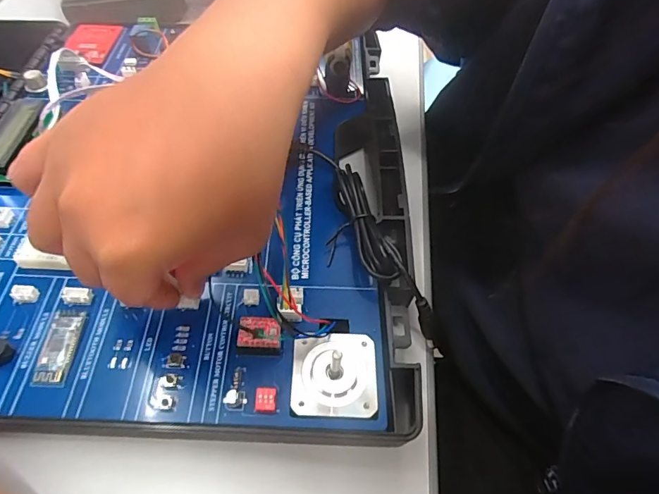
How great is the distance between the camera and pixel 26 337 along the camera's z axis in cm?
21.5

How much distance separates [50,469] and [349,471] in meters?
0.15

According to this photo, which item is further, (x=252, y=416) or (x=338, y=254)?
(x=338, y=254)

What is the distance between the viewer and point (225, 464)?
22.3cm

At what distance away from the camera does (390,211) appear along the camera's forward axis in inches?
12.27

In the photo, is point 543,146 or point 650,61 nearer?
point 650,61

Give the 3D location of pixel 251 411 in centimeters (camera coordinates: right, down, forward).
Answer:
(-3.7, 7.8, 20.2)

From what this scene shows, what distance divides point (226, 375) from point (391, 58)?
0.31m

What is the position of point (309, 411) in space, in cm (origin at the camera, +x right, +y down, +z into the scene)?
(-1.0, 7.8, 20.5)

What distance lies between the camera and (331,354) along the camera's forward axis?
0.720ft

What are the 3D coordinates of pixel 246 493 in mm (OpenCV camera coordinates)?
(-42, 124, 216)

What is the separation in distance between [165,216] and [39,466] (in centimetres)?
16.9

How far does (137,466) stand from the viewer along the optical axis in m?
0.22

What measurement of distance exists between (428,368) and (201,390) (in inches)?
5.15

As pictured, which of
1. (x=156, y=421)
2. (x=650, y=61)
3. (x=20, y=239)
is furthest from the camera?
(x=20, y=239)

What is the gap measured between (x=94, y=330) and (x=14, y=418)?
0.05 metres

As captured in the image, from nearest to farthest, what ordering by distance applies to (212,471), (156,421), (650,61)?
1. (650,61)
2. (156,421)
3. (212,471)

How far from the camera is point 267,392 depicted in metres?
0.20

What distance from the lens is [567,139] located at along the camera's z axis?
0.22m

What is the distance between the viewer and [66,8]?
423mm

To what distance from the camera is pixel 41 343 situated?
0.21m

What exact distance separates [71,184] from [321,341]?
136 millimetres

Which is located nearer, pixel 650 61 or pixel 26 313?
pixel 650 61
